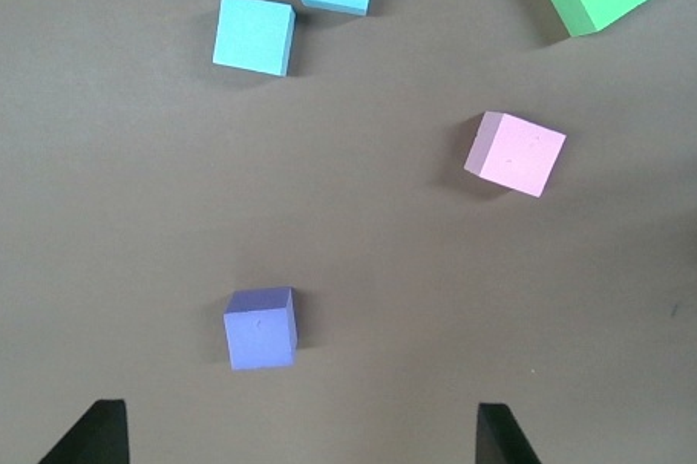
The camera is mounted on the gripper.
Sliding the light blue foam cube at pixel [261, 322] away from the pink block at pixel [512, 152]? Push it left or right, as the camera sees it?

left

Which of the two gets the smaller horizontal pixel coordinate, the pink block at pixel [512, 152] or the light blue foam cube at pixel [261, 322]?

the light blue foam cube

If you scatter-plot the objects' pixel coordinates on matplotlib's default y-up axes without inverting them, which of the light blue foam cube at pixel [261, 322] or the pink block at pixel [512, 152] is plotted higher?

the light blue foam cube

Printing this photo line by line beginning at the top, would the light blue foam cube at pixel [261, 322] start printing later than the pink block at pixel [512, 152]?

yes

